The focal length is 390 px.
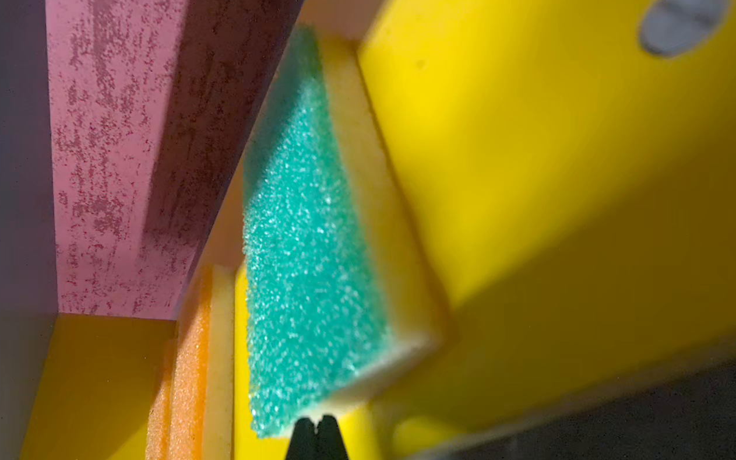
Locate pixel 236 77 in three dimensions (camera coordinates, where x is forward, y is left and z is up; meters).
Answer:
(0.328, 0.117, 0.126)

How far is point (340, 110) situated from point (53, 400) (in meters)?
0.408

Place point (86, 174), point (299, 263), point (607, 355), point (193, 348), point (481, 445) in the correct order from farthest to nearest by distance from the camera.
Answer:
point (86, 174) > point (193, 348) > point (299, 263) > point (481, 445) > point (607, 355)

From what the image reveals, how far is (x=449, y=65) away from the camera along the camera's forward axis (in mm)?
96

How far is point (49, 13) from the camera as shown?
24.8 centimetres

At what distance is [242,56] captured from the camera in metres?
0.314

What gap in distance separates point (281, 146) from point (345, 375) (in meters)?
0.076

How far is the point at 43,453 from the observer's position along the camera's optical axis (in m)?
0.315

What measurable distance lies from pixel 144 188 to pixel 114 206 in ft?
0.154

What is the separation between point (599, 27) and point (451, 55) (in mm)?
33

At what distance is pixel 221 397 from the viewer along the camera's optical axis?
198 mm

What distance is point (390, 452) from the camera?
3.82 inches

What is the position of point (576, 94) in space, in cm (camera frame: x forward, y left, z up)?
(6.9, -3.3, 2.1)

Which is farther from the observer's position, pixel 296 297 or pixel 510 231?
pixel 296 297

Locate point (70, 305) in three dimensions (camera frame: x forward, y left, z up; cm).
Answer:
(54.4, 45.7, -10.9)

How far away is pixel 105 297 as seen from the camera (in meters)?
0.549

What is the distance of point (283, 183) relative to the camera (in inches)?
4.97

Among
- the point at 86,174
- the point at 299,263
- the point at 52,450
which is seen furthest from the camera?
the point at 86,174

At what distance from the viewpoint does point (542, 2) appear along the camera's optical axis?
77 mm

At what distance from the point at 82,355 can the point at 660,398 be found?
46.1 centimetres

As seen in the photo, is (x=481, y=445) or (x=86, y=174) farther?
(x=86, y=174)

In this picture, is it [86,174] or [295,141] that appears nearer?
[295,141]

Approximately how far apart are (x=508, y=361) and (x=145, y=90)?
351 millimetres
